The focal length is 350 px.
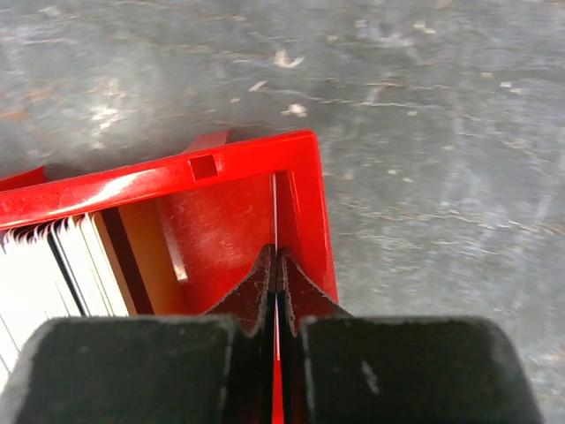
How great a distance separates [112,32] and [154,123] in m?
0.043

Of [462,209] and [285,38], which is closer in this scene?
[285,38]

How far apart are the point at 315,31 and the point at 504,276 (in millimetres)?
197

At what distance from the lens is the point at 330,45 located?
171mm

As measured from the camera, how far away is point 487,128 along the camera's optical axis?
0.642 ft

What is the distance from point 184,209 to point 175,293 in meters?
0.046

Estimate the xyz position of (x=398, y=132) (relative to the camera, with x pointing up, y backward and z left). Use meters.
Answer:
(0.045, -0.189, -0.064)

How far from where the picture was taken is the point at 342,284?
0.700ft

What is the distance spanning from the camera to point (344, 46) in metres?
0.172

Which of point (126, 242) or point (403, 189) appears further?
point (403, 189)

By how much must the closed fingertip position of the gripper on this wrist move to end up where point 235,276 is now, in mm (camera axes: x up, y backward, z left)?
(-18, -45, 24)

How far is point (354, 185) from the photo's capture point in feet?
0.639

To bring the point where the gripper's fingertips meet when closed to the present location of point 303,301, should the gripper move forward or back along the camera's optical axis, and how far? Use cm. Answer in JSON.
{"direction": "back", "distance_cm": 6.2}

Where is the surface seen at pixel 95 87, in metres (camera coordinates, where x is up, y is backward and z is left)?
(0.060, -0.162, 0.088)

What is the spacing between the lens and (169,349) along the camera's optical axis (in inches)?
1.27

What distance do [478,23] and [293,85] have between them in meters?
0.102

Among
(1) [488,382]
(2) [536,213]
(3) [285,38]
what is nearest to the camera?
(1) [488,382]

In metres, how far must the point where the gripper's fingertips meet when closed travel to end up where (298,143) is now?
0.055

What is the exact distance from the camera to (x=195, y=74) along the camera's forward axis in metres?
0.166

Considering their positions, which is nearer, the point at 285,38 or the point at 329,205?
the point at 285,38

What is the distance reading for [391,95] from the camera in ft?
0.599

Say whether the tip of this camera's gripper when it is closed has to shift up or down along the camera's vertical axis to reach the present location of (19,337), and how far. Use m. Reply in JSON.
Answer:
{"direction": "down", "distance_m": 0.031}

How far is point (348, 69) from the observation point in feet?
0.576

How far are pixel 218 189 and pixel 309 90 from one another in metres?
0.069

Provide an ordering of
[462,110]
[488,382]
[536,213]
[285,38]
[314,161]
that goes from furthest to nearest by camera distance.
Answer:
[536,213] → [462,110] → [285,38] → [314,161] → [488,382]

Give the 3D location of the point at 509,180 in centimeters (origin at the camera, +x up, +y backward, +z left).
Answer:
(2.0, -20.8, -13.9)

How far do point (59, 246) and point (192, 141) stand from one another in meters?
0.079
